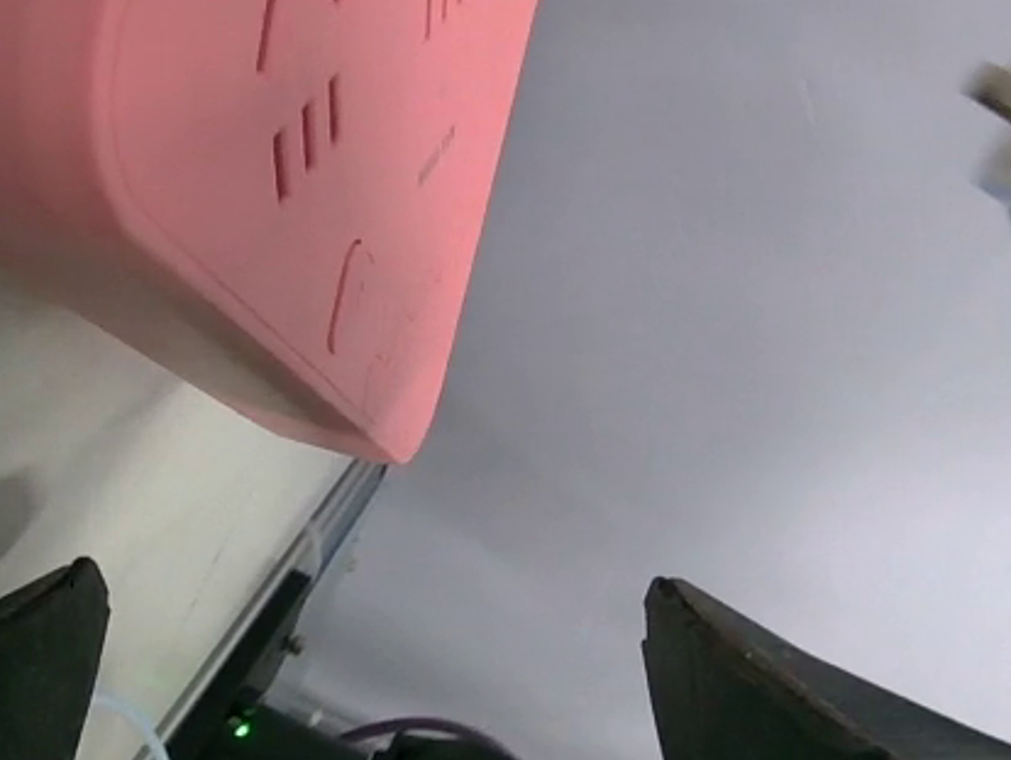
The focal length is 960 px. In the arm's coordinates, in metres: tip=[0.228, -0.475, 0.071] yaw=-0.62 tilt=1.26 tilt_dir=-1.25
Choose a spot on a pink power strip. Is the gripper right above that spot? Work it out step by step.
Pink power strip: at (208, 106)
Where the gripper would land: (44, 453)
Gap right in the picture ≈ 0.034 m
Gap up in the picture ≈ 0.077 m
Picture right, in the arm's axes = (cos(yaw), sin(yaw)) = (cos(-0.62), sin(-0.62)) = (0.814, -0.581)
Picture up, in the arm's axes = (-sin(yaw), cos(yaw)) = (0.581, 0.814)
Move = gap right · picture right + gap up · picture up = 0.034 · (0.814, -0.581) + 0.077 · (0.581, 0.814) = (0.072, 0.043) m
New position = tip + move = (0.228, -0.475) + (0.072, 0.043) = (0.300, -0.432) m
Length of the move = √(0.072² + 0.043²) = 0.084 m
Lined up (within 0.02 m)? 0.084 ≥ 0.02, so no
